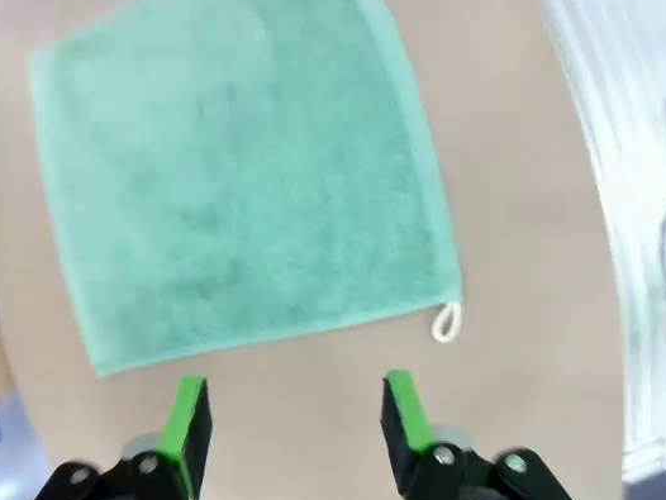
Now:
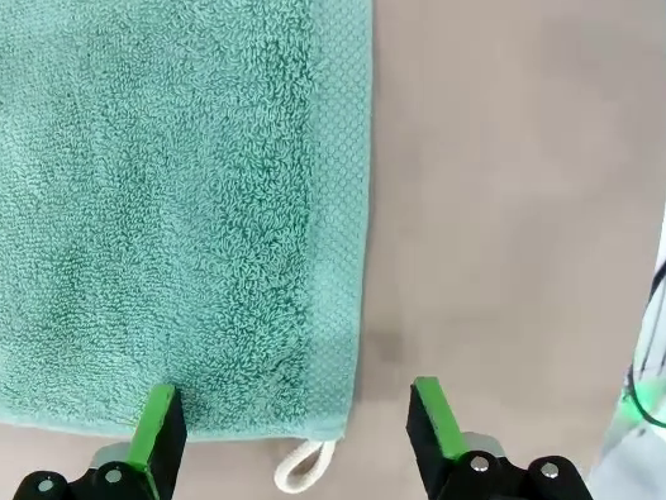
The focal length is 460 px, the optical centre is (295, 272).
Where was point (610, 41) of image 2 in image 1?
[530, 84]
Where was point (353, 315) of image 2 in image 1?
[451, 234]
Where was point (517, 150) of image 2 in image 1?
[499, 147]
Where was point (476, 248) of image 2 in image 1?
[496, 193]
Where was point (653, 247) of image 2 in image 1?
[592, 172]
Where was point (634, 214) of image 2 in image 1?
[572, 158]
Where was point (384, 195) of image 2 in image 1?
[449, 180]
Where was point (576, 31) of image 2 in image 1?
[511, 87]
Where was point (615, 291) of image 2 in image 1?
[578, 199]
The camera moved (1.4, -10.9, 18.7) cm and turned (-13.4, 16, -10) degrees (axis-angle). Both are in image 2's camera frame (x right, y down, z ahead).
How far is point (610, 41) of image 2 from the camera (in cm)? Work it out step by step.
In image 1: (530, 84)
Lens distortion: too large to triangulate
Estimated depth ≈ 12.0 cm
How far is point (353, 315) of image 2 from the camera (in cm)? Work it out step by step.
In image 1: (451, 234)
Lens distortion: small
With the camera's turn undone = (451, 234) rotated by (13.4, -16, 10) degrees = (334, 143)
Disparity in y = 143 - 315 = -172 px
Pixels from centre = 143 - 272 = -129 px
Depth = (focal length × move down - pixels from centre × move ahead) / disparity = (460 × (-10.9) - (-129) × 18.7) / (-172) = (-5014 - (-2412.3)) / (-172) = -2601.7 / (-172) = 15.1 cm
